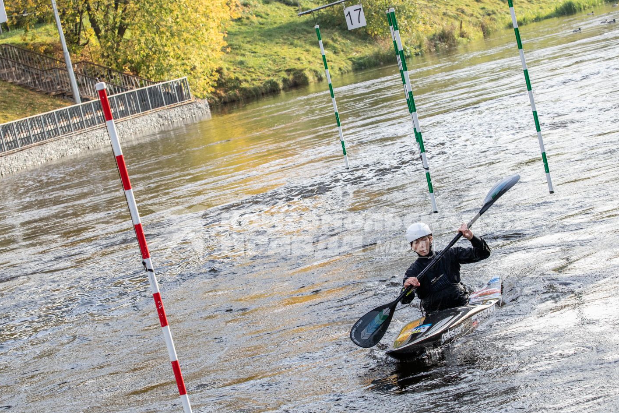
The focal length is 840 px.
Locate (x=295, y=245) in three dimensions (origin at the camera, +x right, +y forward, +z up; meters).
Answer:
(-0.17, 10.14, -0.47)

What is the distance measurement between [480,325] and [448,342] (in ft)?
1.16

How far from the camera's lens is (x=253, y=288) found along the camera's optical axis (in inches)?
341

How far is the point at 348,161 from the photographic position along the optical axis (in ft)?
50.7

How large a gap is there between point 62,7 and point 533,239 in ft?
122

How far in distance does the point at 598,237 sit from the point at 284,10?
58.4 metres

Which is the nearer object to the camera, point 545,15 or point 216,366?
point 216,366

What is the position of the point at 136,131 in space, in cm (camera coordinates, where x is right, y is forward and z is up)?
(-736, 3596, 320)

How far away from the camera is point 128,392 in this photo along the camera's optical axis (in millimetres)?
6444

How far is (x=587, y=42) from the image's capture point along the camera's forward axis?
29323 mm

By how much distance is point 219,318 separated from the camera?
788cm

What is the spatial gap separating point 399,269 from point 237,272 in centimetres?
210

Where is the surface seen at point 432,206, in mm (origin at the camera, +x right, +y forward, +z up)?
(1533, 10463, -1)

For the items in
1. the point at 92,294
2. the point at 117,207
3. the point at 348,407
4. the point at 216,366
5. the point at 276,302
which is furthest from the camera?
the point at 117,207

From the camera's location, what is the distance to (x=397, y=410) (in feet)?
16.6

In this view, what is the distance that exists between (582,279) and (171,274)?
5068mm

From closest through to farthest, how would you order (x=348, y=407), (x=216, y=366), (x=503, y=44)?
(x=348, y=407)
(x=216, y=366)
(x=503, y=44)

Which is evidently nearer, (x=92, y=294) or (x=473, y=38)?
(x=92, y=294)

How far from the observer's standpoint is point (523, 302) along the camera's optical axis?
21.4 ft

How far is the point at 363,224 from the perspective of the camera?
10.5 m

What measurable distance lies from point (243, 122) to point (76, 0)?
15161mm

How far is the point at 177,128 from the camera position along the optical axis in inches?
1382

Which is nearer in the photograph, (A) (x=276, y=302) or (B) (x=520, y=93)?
(A) (x=276, y=302)
